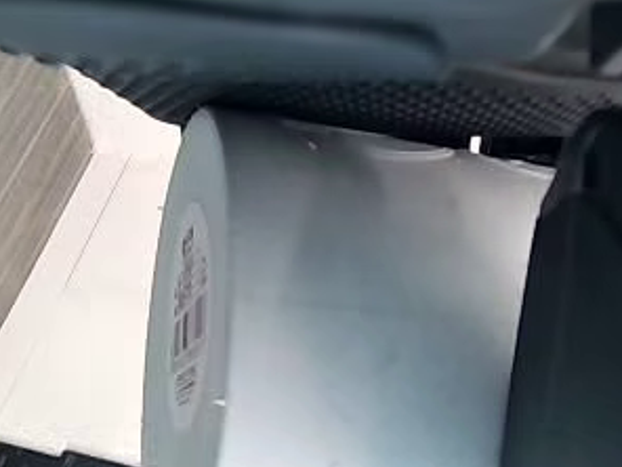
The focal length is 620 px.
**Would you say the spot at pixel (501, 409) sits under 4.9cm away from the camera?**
Nope.

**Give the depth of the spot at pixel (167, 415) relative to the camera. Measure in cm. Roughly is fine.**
Roughly 9cm.

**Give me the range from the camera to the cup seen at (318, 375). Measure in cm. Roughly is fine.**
Roughly 7cm.

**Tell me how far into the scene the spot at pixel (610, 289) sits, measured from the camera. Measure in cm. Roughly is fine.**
Roughly 5cm.

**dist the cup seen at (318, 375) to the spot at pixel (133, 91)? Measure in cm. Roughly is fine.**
Roughly 4cm.

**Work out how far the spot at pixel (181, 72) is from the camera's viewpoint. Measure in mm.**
Roughly 75mm.

